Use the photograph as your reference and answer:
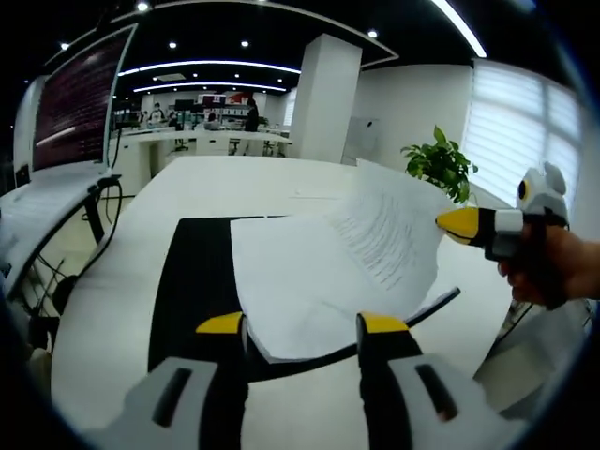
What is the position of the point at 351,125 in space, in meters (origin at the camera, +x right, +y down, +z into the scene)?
(0.953, -1.952, 3.438)

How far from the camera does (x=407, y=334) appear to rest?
7.7 cm

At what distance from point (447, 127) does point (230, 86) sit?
6703 millimetres

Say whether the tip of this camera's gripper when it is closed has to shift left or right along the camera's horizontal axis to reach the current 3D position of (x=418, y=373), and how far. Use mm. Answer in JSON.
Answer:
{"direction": "right", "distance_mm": 38}

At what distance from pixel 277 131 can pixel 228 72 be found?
297.2cm

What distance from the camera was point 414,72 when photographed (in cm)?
211.0

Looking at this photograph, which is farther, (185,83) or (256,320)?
(185,83)

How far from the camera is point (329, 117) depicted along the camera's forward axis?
2638 millimetres

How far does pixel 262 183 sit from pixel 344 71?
112.49 inches

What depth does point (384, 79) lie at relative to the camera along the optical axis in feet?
8.91

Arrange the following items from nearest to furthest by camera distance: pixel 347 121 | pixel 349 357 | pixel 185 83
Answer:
1. pixel 349 357
2. pixel 347 121
3. pixel 185 83

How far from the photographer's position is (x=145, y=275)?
0.682ft

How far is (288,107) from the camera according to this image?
5.90m

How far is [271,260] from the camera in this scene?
293mm

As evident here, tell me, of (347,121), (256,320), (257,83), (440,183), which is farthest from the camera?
(257,83)

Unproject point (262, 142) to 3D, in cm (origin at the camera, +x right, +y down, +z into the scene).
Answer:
(-103.4, -209.5, 468.1)

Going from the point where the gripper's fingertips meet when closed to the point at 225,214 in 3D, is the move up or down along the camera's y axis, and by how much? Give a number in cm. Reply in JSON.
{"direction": "up", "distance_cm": 8.1}

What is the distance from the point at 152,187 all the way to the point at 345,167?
1.04m

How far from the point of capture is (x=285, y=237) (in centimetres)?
35.0

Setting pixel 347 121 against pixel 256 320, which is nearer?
pixel 256 320

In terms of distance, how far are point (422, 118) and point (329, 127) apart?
1462 mm

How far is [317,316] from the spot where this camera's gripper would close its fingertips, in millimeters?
108

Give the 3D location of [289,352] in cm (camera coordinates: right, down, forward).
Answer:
(-1.3, 12.7, 16.7)

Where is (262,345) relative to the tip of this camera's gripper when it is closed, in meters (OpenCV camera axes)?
(-0.043, 0.063, 0.054)

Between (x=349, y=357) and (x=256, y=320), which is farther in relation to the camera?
(x=256, y=320)

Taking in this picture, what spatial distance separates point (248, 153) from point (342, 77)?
9.982 feet

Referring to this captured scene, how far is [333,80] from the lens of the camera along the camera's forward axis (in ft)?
7.61
